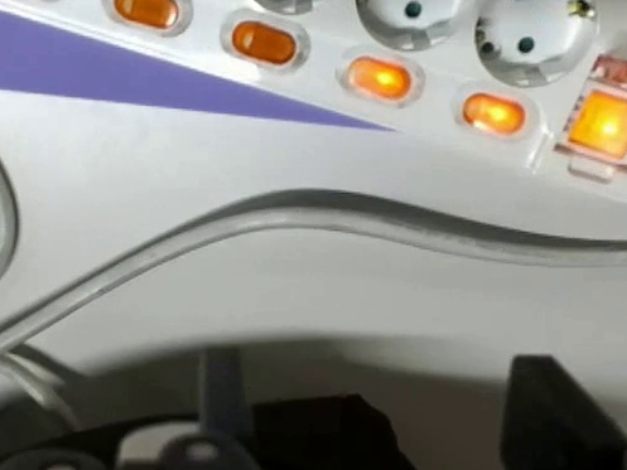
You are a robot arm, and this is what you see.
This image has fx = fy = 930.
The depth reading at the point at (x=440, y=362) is 42.0 centimetres.
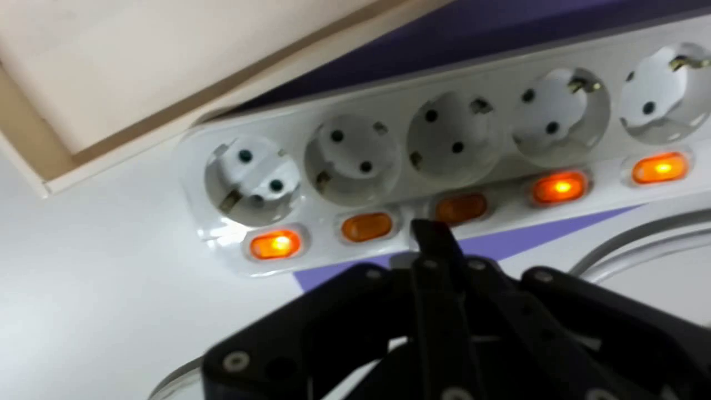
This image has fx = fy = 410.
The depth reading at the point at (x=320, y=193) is 17.3 centimetres.
